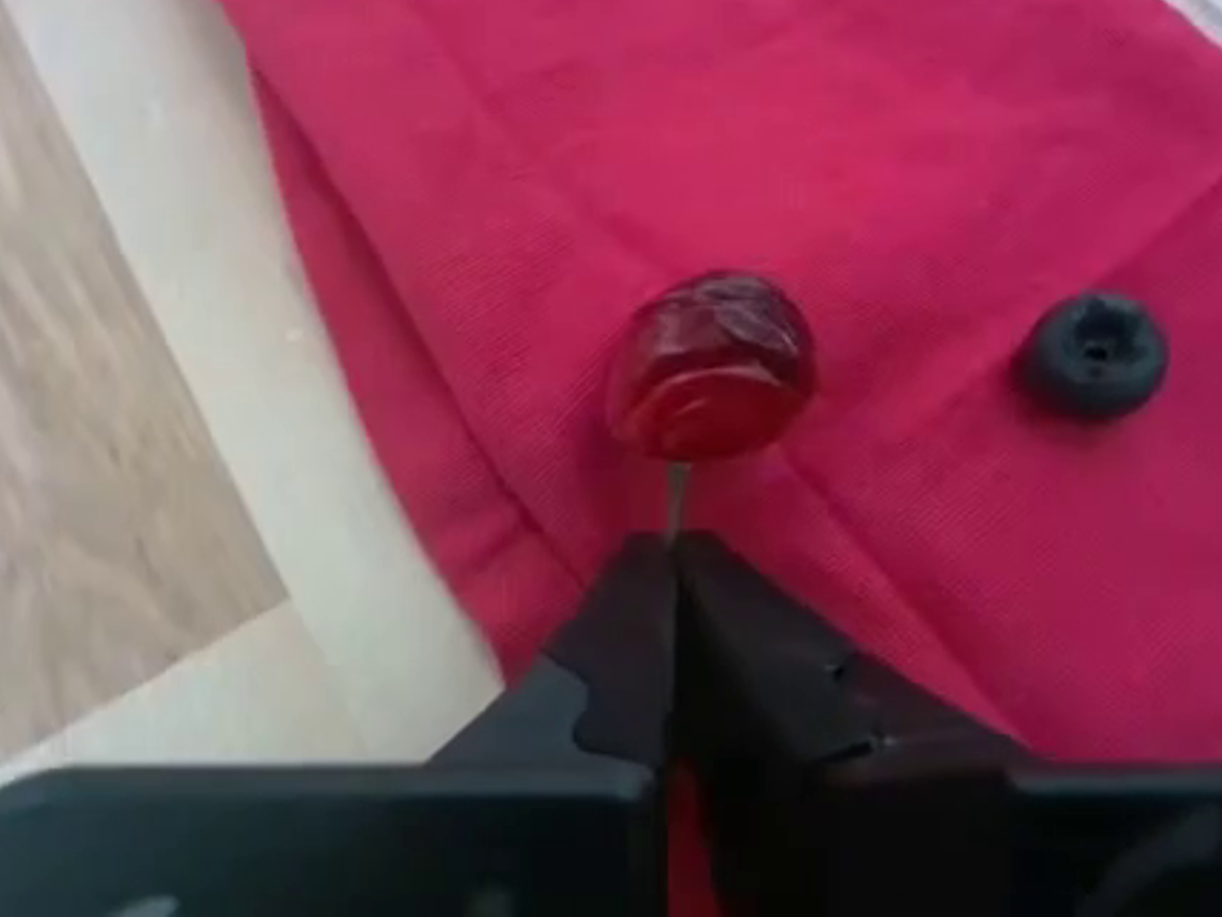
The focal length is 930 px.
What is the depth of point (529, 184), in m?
0.128
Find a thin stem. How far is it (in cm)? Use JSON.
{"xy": [675, 487], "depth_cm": 10.9}
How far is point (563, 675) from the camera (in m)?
0.070
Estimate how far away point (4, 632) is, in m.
0.112
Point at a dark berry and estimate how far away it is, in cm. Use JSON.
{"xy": [1094, 349], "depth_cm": 11.2}
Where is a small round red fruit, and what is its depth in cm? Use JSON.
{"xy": [712, 364], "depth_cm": 9.9}
